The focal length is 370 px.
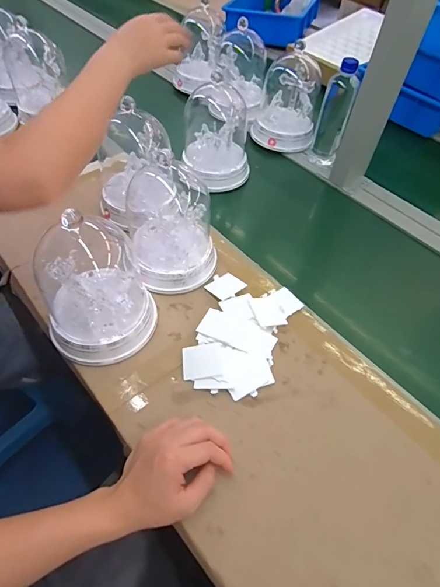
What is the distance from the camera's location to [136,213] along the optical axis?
2.191 feet

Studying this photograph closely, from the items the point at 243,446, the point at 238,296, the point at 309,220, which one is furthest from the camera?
the point at 309,220

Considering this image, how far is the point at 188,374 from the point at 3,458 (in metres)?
0.822

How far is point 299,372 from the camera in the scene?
0.534 metres

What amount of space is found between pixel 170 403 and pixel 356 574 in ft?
0.922

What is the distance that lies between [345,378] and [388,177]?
974 mm

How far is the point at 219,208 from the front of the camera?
84.6 centimetres

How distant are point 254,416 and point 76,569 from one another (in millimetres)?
289

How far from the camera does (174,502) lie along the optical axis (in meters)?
0.392

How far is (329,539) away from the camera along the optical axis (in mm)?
416

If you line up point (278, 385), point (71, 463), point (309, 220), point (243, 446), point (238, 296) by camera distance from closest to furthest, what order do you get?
point (243, 446), point (278, 385), point (238, 296), point (309, 220), point (71, 463)

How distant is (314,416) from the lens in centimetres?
49.6

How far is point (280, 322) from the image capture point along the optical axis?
573 millimetres

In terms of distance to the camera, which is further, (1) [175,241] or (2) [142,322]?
(1) [175,241]

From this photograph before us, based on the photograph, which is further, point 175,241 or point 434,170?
point 434,170

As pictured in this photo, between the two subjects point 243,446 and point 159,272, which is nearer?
point 243,446

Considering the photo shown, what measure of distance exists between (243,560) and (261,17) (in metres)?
1.451

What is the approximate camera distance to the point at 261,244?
1.055 metres

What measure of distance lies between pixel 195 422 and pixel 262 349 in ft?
0.516

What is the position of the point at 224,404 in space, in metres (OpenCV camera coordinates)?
(0.007, 0.150, 0.501)

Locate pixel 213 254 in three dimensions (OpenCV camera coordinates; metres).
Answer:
(-0.012, -0.067, 0.635)

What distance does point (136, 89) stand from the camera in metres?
1.025

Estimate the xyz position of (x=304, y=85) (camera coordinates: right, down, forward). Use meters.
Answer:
(0.194, -0.475, 0.845)
